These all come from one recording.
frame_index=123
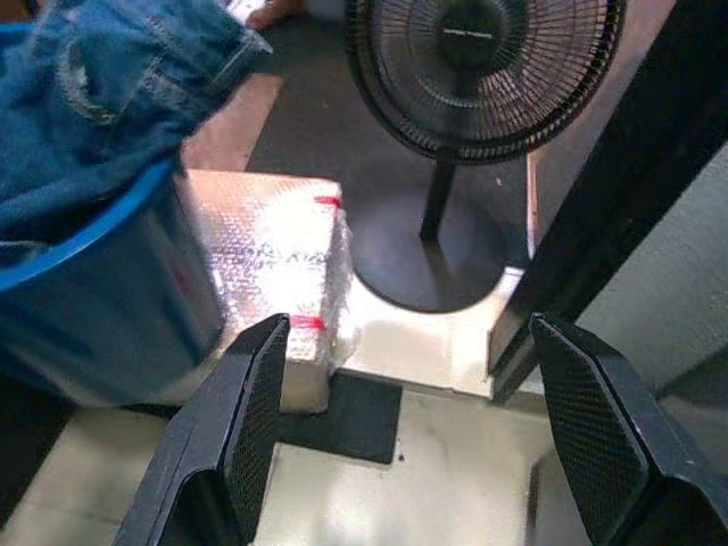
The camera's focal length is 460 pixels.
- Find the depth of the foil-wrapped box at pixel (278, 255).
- approx. 62.6 centimeters
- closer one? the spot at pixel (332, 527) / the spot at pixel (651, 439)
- the spot at pixel (651, 439)
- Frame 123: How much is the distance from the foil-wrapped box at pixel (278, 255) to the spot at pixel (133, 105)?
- approx. 34.6 centimeters
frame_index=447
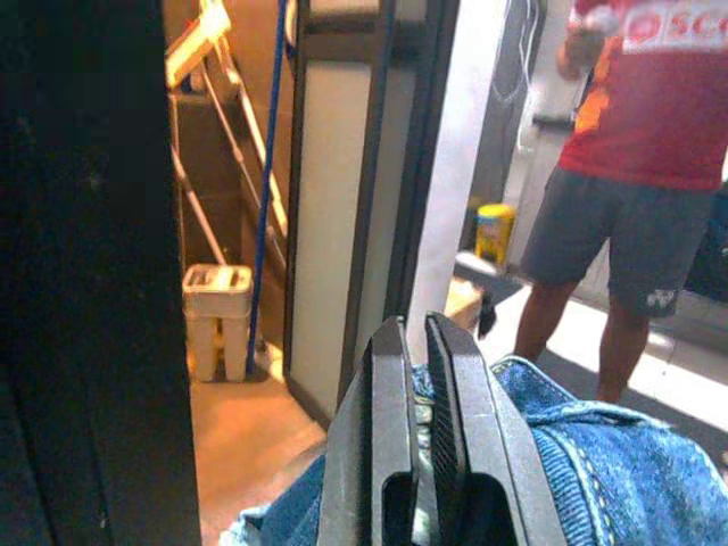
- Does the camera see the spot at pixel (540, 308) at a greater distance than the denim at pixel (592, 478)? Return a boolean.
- true
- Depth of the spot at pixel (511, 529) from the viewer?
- approx. 6.4 centimeters
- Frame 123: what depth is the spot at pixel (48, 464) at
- approx. 68.1 centimeters
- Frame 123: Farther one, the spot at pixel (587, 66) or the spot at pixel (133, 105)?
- the spot at pixel (587, 66)
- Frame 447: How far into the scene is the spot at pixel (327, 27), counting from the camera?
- approx. 92.5 centimeters
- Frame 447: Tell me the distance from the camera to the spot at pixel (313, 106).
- approx. 98.2 centimeters
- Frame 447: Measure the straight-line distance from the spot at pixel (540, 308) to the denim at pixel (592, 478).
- approx. 116.1 centimeters
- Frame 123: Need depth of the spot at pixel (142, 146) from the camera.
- approx. 30.9 centimeters
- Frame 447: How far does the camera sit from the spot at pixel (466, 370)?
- approx. 8.6 centimeters
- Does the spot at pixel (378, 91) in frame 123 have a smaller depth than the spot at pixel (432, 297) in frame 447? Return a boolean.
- true
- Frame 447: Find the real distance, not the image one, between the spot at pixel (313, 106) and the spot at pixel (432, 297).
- approx. 54.0 centimeters
